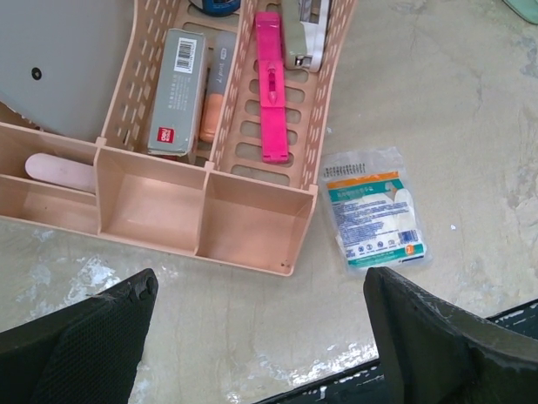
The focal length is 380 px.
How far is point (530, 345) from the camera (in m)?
0.076
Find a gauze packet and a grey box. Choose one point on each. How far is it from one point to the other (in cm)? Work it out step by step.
Gauze packet: pixel (372, 218), depth ≈ 37.0 cm
Grey box: pixel (177, 91), depth ≈ 31.4 cm
Difference across the image ≈ 20.6 cm
Depth difference = 37.0 - 31.4 = 5.6 cm
Total distance = sqrt(difference across the image^2 + depth difference^2) = sqrt(20.6^2 + 5.6^2) = 21.3 cm
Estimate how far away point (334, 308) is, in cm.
35.8
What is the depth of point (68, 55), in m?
0.264
